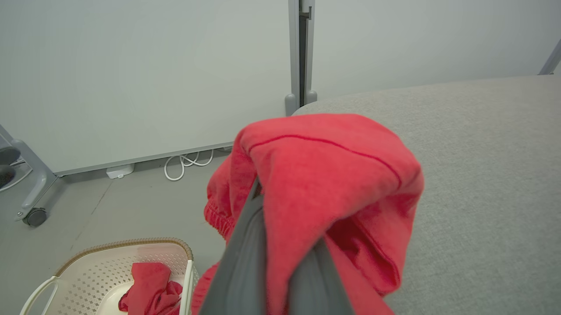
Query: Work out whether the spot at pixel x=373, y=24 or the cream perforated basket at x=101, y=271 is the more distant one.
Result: The spot at pixel x=373, y=24 is the farther one.
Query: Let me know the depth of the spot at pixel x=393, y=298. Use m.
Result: The depth is 0.183 m.
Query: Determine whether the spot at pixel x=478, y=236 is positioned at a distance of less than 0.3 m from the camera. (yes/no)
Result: Yes
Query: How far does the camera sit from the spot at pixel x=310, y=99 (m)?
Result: It's about 0.780 m away.
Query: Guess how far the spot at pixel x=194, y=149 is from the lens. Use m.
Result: About 0.831 m.
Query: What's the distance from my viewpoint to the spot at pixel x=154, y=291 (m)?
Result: Somewhere near 0.433 m.
